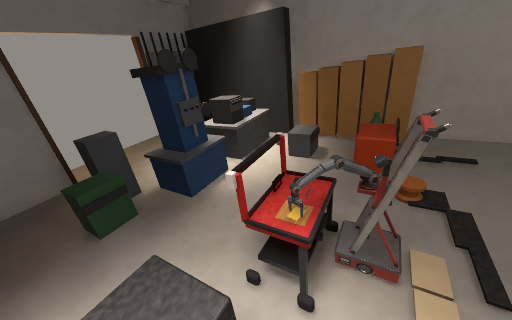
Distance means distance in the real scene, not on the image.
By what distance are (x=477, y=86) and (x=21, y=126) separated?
868.5 cm

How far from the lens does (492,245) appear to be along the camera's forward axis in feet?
7.448

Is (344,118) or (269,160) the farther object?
(344,118)

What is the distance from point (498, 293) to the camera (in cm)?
180.8

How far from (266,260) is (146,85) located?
3.225 metres

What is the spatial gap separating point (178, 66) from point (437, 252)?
4.158m

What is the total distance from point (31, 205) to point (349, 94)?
705.4cm

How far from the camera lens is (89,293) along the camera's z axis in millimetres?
2316

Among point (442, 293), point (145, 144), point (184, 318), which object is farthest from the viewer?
point (145, 144)

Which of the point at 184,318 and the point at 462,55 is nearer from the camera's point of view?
the point at 184,318

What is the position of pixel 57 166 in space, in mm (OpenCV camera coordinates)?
(-4149, 136, 4377)

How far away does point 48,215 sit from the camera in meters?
3.792

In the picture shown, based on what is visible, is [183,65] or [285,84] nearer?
[183,65]

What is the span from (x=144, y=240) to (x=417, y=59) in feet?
18.644

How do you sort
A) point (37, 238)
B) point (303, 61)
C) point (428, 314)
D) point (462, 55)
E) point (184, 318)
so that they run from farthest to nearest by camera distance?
point (303, 61)
point (462, 55)
point (37, 238)
point (428, 314)
point (184, 318)

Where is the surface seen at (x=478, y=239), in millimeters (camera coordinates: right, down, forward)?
(2437, 871, 2293)

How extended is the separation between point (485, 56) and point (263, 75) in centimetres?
448.8

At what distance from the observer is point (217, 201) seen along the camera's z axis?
357.5 centimetres

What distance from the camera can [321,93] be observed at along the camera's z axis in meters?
5.164

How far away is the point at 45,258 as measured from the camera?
2.860 metres

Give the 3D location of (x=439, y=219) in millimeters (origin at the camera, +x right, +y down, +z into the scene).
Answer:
(2342, 759, 2673)

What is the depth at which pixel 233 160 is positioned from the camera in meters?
4.969

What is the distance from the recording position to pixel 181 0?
610.5 cm
